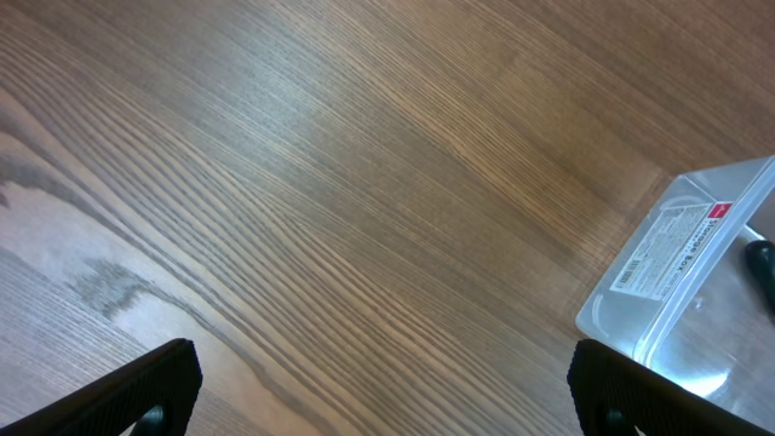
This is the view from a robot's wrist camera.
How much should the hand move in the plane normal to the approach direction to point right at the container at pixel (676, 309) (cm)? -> right: 16.2 centimeters, down: 6.8 centimeters
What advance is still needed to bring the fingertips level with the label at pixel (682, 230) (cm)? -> about 16.7 centimeters
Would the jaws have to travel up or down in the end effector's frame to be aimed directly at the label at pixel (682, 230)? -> down
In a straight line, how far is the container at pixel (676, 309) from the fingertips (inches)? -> about 8.0 inches
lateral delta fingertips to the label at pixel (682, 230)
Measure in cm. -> right: 20.4 centimeters
